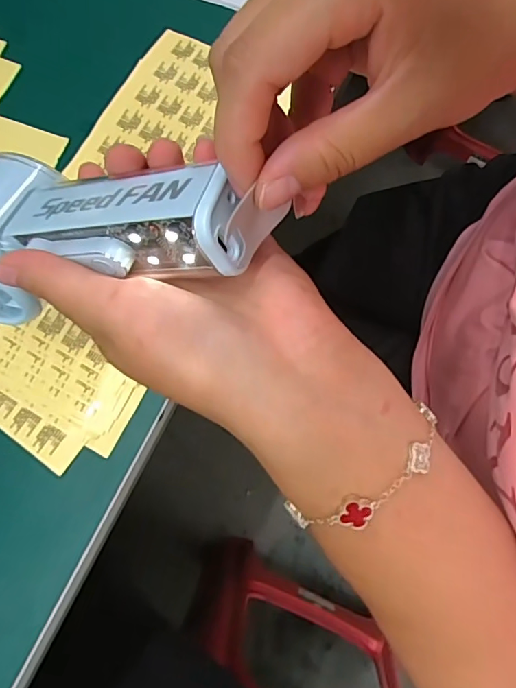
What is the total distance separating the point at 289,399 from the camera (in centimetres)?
15.6

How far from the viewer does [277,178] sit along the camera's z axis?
144 millimetres

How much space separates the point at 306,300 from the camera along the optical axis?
0.552 ft

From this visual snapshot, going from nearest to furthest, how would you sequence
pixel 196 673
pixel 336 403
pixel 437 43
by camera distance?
pixel 437 43, pixel 336 403, pixel 196 673

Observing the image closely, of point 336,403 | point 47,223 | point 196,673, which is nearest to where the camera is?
point 336,403

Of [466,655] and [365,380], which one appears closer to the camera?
[365,380]

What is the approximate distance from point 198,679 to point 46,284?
0.45m

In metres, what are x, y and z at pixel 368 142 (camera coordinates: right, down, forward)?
(0.034, -0.062, 0.140)

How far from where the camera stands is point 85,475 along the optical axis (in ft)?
0.95

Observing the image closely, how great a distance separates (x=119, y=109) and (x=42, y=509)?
0.24 meters

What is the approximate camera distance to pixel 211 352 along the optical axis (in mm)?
154

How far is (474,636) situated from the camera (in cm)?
19.7

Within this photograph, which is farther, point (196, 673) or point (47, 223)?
point (196, 673)

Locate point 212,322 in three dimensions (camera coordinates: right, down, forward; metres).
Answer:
(-0.014, -0.008, 0.157)

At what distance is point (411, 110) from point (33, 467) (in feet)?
0.87

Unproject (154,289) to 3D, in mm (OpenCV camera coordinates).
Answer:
(-35, -20, 169)

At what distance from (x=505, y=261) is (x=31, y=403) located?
0.31 meters

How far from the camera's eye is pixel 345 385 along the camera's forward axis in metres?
0.16

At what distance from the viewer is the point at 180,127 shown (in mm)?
299

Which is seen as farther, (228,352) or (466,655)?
(466,655)

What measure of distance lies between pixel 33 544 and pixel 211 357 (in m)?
0.20

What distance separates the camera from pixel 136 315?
6.35 inches
